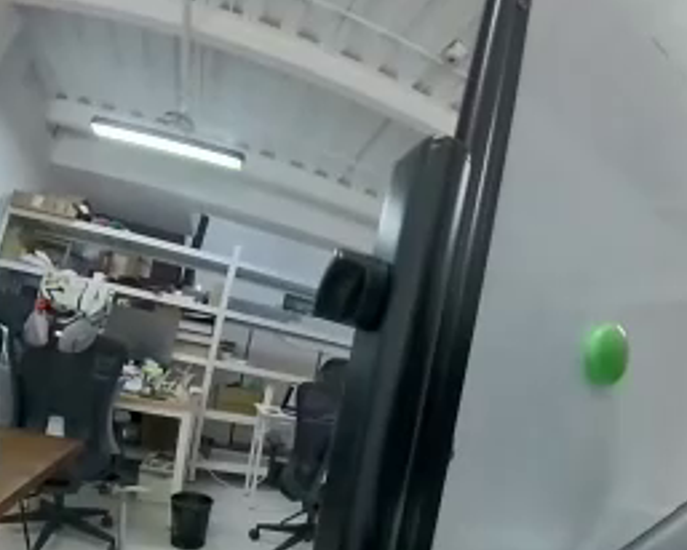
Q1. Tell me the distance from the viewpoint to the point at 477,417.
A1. 0.17 m, roughly.

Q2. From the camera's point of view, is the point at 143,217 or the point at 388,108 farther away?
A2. I think the point at 143,217.

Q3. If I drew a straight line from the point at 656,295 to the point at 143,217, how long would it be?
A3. Somewhere around 6.10 m.

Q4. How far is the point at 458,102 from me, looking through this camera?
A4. The point at 458,102 sits about 2.91 m away.

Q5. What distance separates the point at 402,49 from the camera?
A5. Looks like 2.59 m.

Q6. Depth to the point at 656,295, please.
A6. The depth is 0.23 m.

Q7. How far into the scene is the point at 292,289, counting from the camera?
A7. The depth is 4.68 m.

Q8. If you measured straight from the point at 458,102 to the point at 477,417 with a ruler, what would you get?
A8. My estimate is 3.15 m.

